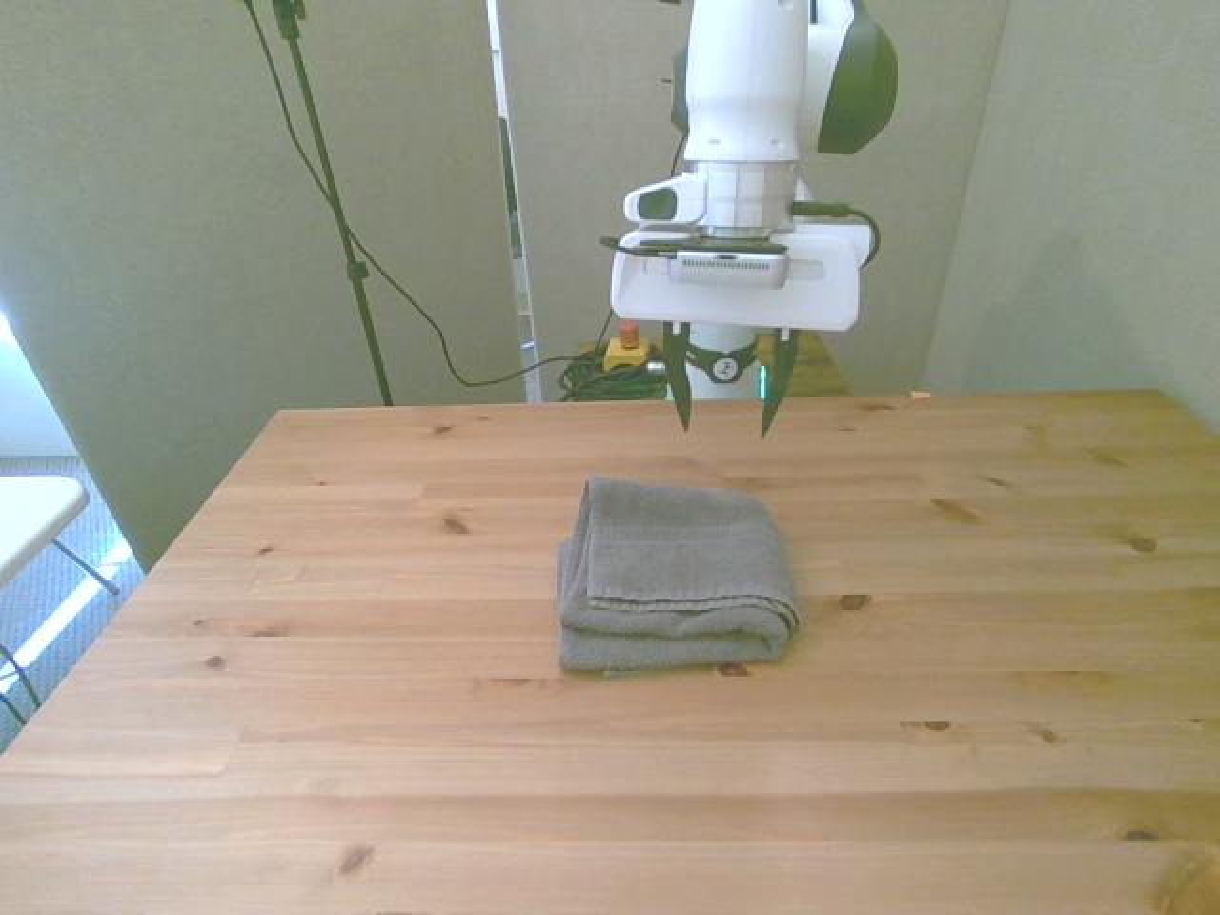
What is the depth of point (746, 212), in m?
0.547
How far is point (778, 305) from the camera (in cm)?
59.3
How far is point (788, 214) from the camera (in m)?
0.562
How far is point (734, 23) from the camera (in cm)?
50.0
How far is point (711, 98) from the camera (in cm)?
52.5
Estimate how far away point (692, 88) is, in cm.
53.9
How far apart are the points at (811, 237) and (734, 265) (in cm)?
6.1
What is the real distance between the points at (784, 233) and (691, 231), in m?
0.071
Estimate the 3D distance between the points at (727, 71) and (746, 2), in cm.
4.2
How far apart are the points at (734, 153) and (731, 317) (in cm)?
12.8
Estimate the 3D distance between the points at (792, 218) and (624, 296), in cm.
14.5
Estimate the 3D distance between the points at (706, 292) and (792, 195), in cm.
9.7
